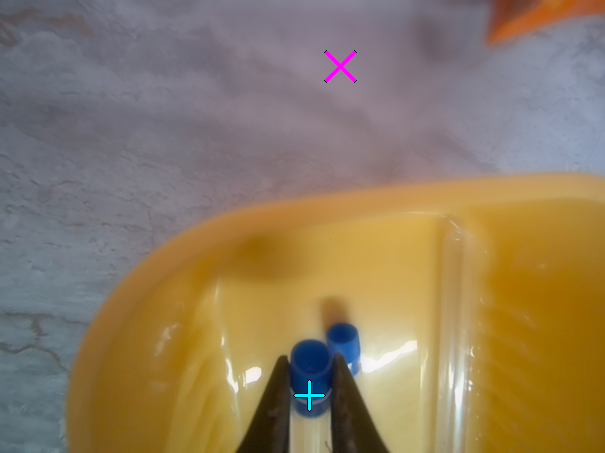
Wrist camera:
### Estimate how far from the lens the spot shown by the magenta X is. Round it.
4 inches

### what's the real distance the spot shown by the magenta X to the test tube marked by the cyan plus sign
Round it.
5 inches

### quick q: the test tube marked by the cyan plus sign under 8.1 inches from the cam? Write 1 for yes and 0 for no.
1

